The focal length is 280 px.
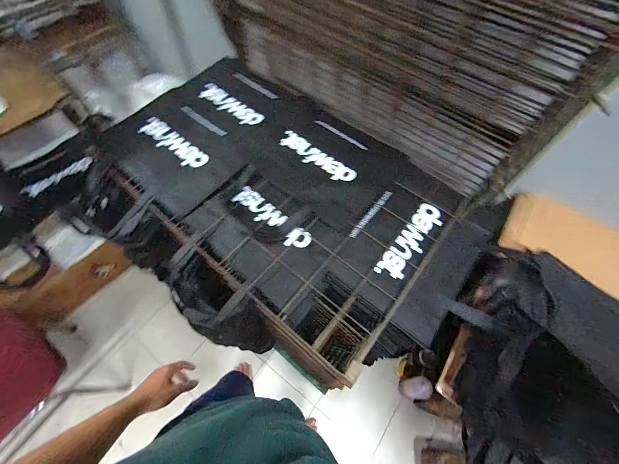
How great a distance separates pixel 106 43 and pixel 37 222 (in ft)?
3.67

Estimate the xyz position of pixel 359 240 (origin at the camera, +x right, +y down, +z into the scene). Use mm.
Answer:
(138, 23, 776)

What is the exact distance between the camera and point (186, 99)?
1.06m

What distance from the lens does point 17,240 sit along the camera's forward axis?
4.502 feet

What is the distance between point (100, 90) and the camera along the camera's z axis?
5.946ft

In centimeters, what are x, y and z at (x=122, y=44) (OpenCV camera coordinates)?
(-113.9, -114.4, 171.2)

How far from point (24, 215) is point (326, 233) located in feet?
5.05

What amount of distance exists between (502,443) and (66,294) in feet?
6.84

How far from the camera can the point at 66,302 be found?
1.62m

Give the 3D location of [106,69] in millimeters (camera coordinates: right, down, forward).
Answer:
(-1273, -1017, 1759)

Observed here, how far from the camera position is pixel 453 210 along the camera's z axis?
84.2cm

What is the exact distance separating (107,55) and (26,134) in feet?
2.28

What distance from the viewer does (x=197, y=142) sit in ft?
3.09

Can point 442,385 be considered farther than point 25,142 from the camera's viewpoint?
No

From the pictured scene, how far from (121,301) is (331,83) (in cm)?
164.1

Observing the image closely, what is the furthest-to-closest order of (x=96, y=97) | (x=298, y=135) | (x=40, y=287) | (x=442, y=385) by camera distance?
(x=96, y=97) > (x=40, y=287) > (x=298, y=135) > (x=442, y=385)

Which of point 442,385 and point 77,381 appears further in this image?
point 77,381

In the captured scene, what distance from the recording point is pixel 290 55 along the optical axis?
1.03 meters

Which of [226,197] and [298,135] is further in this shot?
[298,135]

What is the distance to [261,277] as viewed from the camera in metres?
0.73

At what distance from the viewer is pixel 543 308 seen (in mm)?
673

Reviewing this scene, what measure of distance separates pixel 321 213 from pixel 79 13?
181.2 cm

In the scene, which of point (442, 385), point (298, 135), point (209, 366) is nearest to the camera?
point (442, 385)
